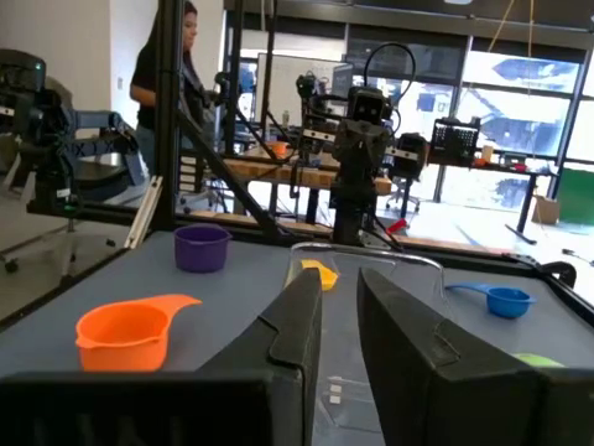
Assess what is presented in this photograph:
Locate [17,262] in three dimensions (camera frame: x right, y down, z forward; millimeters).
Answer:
(-1694, 238, 2485)

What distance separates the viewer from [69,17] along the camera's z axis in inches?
104.46

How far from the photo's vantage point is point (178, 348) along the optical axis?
1.338 feet

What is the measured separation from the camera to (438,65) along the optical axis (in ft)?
12.849

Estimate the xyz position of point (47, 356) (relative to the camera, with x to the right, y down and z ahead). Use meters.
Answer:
(-0.228, 0.122, 0.373)

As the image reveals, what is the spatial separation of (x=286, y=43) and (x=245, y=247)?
3.617m

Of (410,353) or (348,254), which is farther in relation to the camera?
(348,254)

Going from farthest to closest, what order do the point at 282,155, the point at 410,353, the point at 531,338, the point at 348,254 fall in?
the point at 282,155
the point at 348,254
the point at 531,338
the point at 410,353

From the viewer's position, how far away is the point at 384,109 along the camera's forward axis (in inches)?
22.37

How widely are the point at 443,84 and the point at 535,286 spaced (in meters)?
3.745

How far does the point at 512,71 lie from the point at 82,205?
4245 mm

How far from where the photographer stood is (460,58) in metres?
3.884

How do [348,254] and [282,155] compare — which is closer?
[348,254]

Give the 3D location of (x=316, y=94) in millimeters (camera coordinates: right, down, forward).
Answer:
(28, -186, 586)

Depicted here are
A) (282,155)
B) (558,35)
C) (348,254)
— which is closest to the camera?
(348,254)

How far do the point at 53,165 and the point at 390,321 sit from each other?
87.2 cm

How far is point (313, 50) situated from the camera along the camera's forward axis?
384.6 centimetres

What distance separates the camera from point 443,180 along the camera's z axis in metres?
4.042

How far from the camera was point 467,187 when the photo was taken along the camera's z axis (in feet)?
13.286

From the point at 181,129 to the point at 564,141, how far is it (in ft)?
14.384

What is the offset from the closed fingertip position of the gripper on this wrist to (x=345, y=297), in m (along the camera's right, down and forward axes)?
(0.054, 0.085, 0.448)

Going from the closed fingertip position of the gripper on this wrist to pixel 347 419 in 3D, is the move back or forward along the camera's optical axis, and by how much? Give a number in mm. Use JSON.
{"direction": "forward", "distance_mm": 223}

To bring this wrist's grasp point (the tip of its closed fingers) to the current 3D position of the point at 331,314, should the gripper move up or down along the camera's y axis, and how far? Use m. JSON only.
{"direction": "down", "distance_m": 0.096}

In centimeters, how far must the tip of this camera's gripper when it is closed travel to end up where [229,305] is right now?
41.7

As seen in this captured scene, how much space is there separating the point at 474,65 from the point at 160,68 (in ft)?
13.055

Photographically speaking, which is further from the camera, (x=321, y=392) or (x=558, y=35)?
(x=558, y=35)

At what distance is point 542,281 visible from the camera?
700 mm
